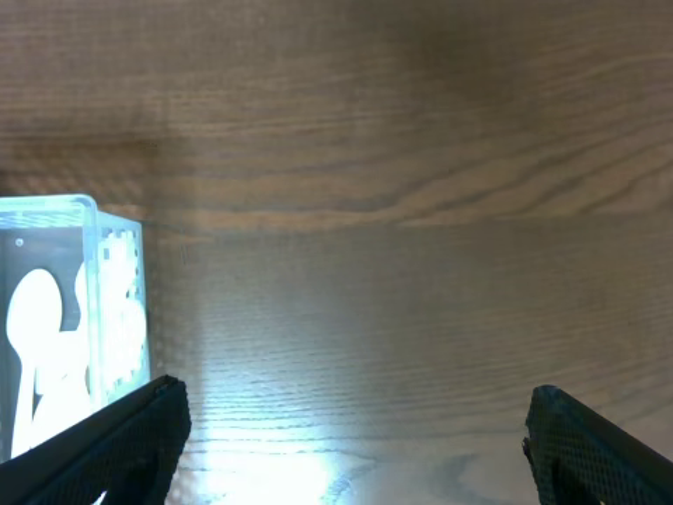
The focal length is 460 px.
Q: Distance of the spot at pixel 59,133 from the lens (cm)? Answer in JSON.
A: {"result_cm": 34.6}
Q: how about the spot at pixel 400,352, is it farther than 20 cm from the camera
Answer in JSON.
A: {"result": true}
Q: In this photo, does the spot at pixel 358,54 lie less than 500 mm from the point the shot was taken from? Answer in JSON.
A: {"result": true}
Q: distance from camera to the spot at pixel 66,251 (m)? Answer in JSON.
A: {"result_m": 0.345}
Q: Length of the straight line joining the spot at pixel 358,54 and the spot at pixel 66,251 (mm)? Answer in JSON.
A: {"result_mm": 264}
